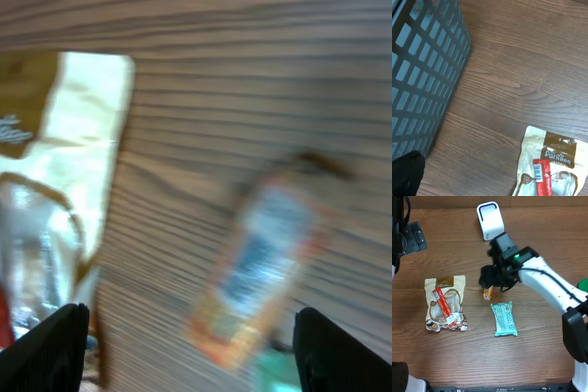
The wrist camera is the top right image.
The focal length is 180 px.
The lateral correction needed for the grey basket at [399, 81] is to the left.
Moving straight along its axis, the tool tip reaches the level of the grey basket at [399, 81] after 12.8 cm.
